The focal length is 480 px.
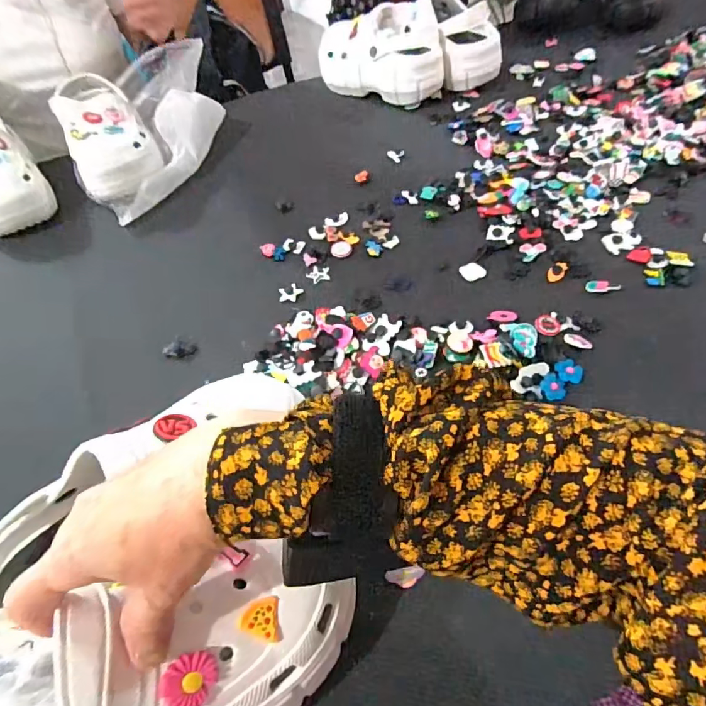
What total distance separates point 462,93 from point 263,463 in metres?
0.842

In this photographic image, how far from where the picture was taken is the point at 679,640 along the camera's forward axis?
6.22 inches

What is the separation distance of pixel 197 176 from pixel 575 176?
0.543 m

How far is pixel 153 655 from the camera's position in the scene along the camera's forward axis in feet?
0.792

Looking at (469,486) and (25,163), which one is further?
(25,163)

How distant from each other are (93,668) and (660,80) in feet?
3.404

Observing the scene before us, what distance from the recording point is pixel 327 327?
500 millimetres

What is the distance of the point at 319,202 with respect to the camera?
677 millimetres

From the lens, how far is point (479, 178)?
0.661 m

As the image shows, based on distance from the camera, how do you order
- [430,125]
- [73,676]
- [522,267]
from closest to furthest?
[73,676], [522,267], [430,125]

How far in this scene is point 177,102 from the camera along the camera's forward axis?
0.737 meters

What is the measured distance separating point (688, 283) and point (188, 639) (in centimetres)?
56.2

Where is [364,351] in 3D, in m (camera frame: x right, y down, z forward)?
(0.014, 0.000, 0.478)

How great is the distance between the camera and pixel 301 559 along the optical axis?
0.840 feet

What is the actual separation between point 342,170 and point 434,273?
0.260m

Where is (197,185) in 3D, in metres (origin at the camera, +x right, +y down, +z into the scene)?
(-0.227, -0.247, 0.747)

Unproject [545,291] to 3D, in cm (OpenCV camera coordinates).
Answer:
(21.3, -6.6, 52.2)

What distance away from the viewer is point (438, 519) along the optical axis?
0.634ft

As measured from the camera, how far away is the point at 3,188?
0.681 m

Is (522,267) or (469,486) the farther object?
(522,267)

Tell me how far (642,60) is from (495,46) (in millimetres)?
262

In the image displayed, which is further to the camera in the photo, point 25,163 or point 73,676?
point 25,163

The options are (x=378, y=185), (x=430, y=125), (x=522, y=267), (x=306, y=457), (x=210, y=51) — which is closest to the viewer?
(x=306, y=457)
